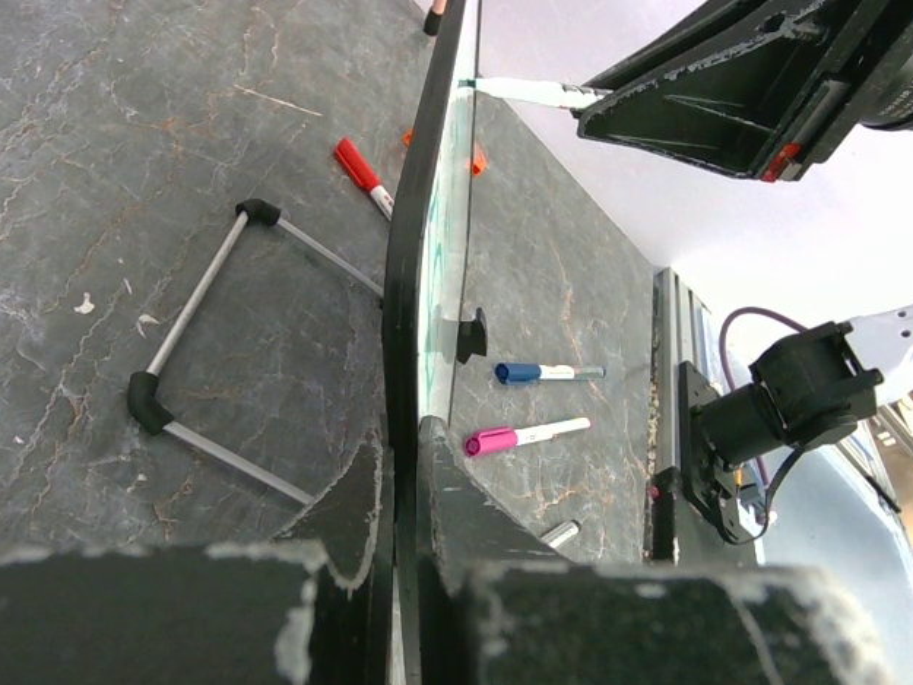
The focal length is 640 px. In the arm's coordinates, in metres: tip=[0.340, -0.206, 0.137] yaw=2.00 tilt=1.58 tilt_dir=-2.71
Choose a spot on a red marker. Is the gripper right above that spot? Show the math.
Red marker: pixel (349, 157)
Where the gripper would land: (198, 590)
Gap right in the picture ≈ 0.035 m
Gap up in the picture ≈ 0.300 m
Picture right, in the arm's axes = (cos(yaw), sin(yaw)) = (cos(2.00), sin(2.00)) = (-0.416, 0.909)
Picture up, in the arm's axes = (-sin(yaw), cos(yaw)) = (-0.909, -0.416)
Move = gap right * picture right + gap up * picture up = 0.035 * (-0.416, 0.909) + 0.300 * (-0.909, -0.416) = (-0.287, -0.093) m
Target = tip + move = (0.340, -0.206) + (-0.287, -0.093) = (0.053, -0.299) m
Distance to move = sqrt((-0.287)^2 + (-0.093)^2) = 0.302 m
Lined up (within 0.02 m)? 0.302 >= 0.02, so no
